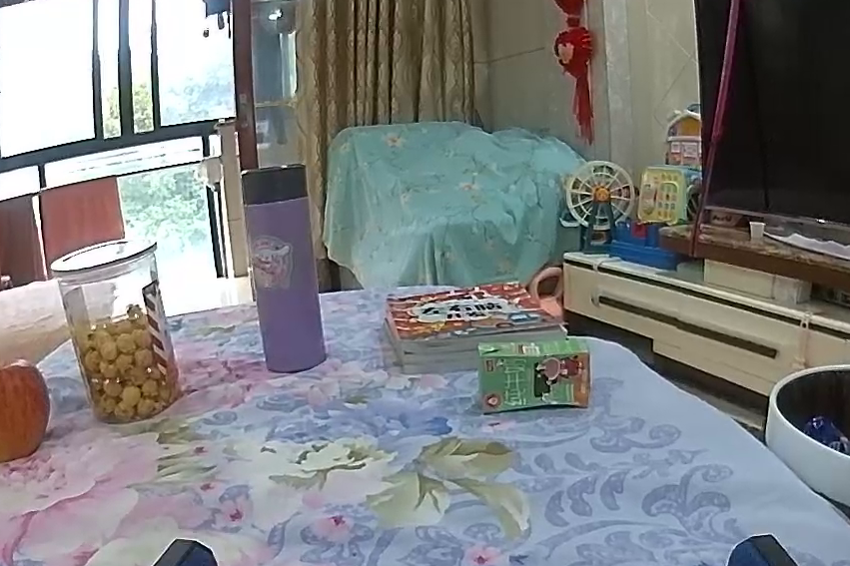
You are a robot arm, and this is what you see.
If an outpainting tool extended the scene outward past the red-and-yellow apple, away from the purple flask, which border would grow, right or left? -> left
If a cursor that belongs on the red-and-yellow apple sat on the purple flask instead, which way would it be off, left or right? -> right
